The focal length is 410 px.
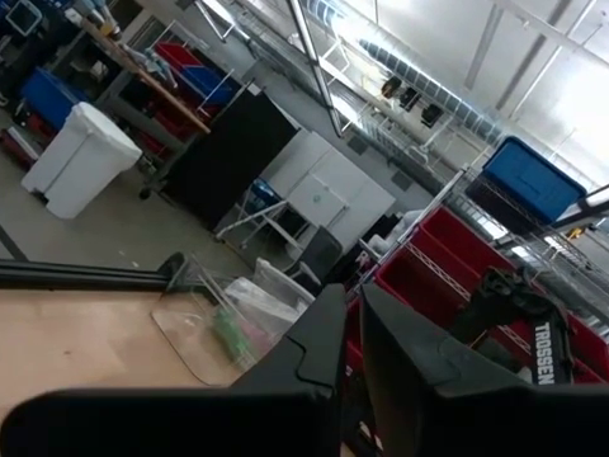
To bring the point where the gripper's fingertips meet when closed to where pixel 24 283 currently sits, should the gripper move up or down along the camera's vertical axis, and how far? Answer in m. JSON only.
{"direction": "down", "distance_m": 0.037}

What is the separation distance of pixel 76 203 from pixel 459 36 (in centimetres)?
358.9

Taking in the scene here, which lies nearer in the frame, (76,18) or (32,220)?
(32,220)

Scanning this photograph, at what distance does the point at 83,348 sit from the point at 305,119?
18.374 feet

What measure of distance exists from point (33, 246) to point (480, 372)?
2.578 meters

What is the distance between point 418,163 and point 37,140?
13.691 feet

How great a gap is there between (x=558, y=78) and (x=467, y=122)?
1184 millimetres

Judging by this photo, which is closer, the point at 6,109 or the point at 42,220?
the point at 42,220

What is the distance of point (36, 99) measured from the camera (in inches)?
114.26

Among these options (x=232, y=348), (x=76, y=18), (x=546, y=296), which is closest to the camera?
(x=546, y=296)

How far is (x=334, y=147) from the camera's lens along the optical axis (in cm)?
567.2

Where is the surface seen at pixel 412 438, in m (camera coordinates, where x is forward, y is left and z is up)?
(0.067, -0.018, -0.035)

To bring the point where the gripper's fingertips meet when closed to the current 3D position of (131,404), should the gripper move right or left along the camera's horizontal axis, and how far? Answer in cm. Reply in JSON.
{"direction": "left", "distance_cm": 2.7}

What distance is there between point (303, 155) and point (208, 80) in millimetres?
1684

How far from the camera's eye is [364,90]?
557.4 cm

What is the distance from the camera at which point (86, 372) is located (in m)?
0.398

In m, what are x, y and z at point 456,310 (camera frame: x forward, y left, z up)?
(2.060, -0.771, -0.416)

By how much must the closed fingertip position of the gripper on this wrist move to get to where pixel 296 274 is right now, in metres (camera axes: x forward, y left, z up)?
(3.350, 0.080, -0.369)

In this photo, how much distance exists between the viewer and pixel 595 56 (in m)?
2.695

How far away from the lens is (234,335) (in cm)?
68.6

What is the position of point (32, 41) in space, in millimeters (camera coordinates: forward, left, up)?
(3536, 2315, 1593)

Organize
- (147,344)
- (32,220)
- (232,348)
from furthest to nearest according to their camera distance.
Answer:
1. (32,220)
2. (232,348)
3. (147,344)

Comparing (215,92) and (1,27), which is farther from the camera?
(215,92)

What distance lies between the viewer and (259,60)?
5.921 meters

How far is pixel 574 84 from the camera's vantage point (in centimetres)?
326.1

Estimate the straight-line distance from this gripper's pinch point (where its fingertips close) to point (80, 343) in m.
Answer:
0.411

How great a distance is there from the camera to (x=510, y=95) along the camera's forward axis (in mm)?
4036
